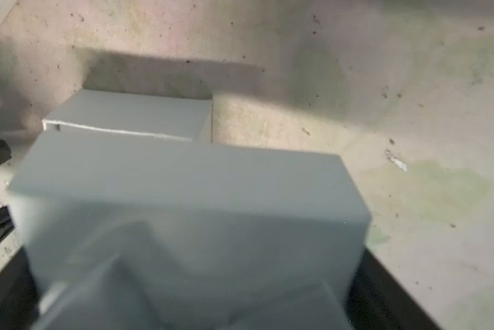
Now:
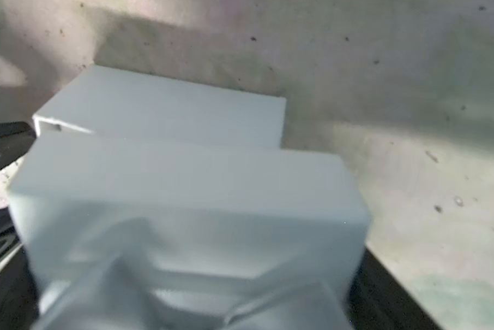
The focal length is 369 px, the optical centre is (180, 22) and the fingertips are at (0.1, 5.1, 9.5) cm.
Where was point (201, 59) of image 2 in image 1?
[155, 78]
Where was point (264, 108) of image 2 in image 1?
[199, 109]
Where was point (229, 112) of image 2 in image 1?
[174, 111]
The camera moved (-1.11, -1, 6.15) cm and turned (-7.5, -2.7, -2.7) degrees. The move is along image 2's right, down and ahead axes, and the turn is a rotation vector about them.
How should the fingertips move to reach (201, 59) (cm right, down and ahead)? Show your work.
Same point in image 1: (155, 78)
Lens distortion: small
Without the rotation = (155, 78) rotated by (7.5, 2.7, 2.7) degrees = (171, 28)
Disparity in y = 28 - 59 = -31 px
Pixels from centre = 28 - 22 = 6 px
Depth = (focal length * move down - pixels from centre * move ahead) / disparity = (369 * (-1) - 6 * 6.15) / (-31) = (-369 - 36.9) / (-31) = -405.9 / (-31) = 13.1 cm
Right of the camera = (x - centre x) * depth / focal length = (201 - 180) * 13.1 / 369 = 0.7 cm
Down from the camera = (y - centre y) * depth / focal length = (59 - 22) * 13.1 / 369 = 1.3 cm
Offset = (right, down, depth) - fingertips = (0.7, 1.3, 13.1) - (0.1, 5.1, 9.5) = (0.6, -3.8, 3.6) cm
Between the fingers? no
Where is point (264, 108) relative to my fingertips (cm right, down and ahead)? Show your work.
Same point in image 1: (199, 109)
Lens distortion: small
Without the rotation = (199, 109) rotated by (7.5, 2.7, 2.7) degrees = (213, 61)
Disparity in x = 213 - 264 = -51 px
Pixels from centre = 213 - 180 = 33 px
Depth = (focal length * move right - pixels from centre * move ahead) / disparity = (369 * (-1.11) - 33 * 6.15) / (-51) = (-409.59 - 202.95) / (-51) = -612.54 / (-51) = 12.0 cm
Right of the camera ~ 2.7 cm
Down from the camera ~ 2.6 cm
Offset = (right, down, depth) - fingertips = (2.7, 2.6, 12.0) - (0.1, 5.1, 9.5) = (2.6, -2.5, 2.5) cm
Between the fingers? no
